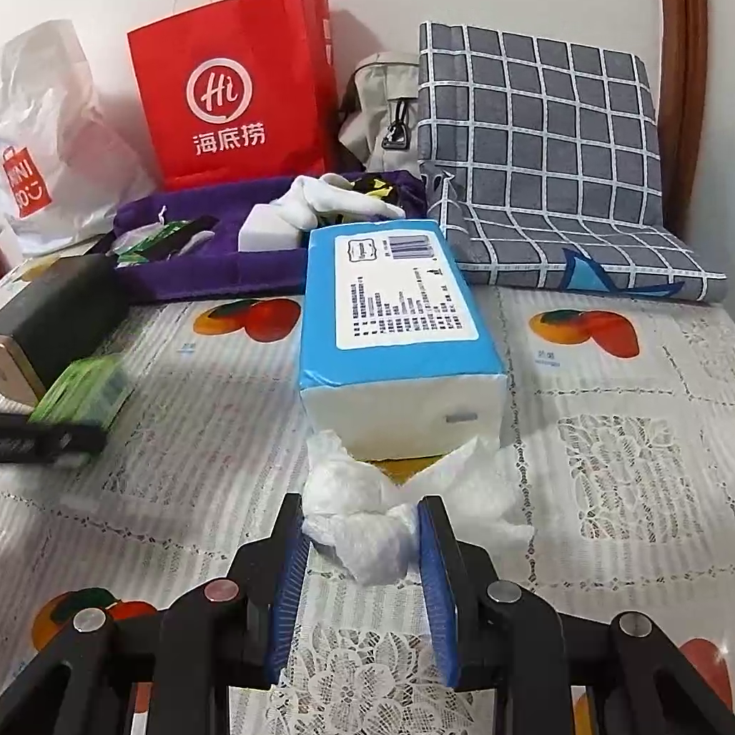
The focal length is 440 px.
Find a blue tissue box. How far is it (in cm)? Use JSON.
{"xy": [399, 365], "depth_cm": 18.3}
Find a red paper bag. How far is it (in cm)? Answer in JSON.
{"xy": [237, 78], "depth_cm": 39.5}
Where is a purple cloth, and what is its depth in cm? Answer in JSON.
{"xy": [216, 269], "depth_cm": 32.1}
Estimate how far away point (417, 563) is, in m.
0.12
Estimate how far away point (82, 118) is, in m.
0.39
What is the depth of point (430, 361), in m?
0.18
